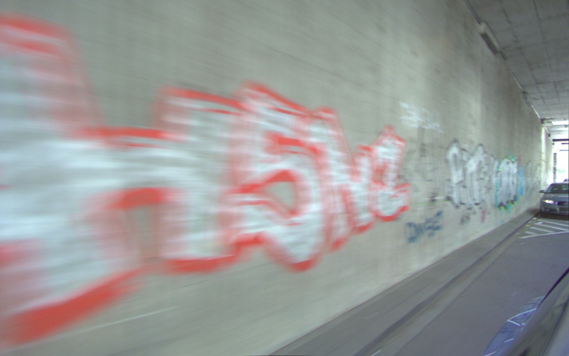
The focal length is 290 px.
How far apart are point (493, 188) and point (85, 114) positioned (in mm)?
9471

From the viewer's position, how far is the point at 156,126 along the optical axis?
1.68 m

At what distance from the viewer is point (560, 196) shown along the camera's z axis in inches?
450

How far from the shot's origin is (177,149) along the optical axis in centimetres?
179

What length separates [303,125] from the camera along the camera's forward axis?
2.62m

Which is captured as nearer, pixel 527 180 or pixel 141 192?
pixel 141 192

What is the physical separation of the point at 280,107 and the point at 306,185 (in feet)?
2.31

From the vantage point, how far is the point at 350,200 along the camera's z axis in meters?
3.11

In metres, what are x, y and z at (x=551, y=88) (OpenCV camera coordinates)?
(11.11, -3.40, 12.05)

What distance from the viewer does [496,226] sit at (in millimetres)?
8190

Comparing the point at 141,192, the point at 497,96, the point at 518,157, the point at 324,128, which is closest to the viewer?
the point at 141,192

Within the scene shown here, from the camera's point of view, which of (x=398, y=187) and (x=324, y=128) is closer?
(x=324, y=128)

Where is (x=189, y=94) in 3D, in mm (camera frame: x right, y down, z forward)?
(-549, -463, 1773)

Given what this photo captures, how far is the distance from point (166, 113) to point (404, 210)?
3459 mm

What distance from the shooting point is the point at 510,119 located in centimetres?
970

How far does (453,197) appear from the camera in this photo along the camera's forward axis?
5.50 meters

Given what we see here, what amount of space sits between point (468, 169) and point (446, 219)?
5.57ft

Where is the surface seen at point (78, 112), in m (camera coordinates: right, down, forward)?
(-0.98, -0.29, 1.43)

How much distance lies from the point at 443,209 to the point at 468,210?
152 centimetres

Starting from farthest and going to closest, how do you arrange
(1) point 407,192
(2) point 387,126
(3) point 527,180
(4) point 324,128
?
(3) point 527,180
(1) point 407,192
(2) point 387,126
(4) point 324,128

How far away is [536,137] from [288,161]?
18.1 meters

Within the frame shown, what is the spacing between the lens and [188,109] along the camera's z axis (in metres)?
1.78

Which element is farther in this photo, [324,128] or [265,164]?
[324,128]
